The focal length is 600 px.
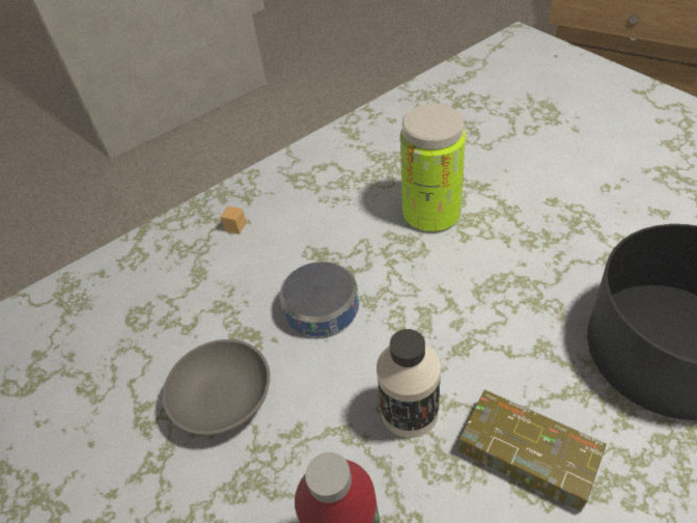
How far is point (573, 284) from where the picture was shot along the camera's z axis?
672 mm

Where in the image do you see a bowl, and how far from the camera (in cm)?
(216, 387), 62.5 cm

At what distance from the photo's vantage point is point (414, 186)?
69.8cm

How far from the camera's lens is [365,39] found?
2.47 metres

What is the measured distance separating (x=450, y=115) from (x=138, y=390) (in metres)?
0.44

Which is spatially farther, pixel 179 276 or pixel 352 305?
pixel 179 276

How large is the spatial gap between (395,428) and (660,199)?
461mm

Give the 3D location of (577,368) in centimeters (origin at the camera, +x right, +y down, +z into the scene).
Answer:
(23.2, 10.9, 60.1)

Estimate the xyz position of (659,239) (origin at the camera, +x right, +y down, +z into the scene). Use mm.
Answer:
(319, -23, 604)

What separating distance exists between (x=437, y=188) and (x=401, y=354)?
0.844 feet

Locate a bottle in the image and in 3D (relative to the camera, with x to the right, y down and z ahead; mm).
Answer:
(409, 384), at (51, 104, 508)

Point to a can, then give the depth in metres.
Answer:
(319, 299), 0.649 metres

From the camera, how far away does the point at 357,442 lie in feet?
1.88

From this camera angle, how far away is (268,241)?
76.4 centimetres

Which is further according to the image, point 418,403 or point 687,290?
point 687,290

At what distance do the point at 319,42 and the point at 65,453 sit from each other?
7.165 feet

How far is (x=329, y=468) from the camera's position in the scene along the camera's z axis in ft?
1.35

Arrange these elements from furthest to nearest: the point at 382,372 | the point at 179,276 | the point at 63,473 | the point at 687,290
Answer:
1. the point at 179,276
2. the point at 687,290
3. the point at 63,473
4. the point at 382,372

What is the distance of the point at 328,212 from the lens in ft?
2.59

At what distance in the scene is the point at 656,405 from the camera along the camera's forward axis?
21.74 inches

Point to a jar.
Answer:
(433, 166)
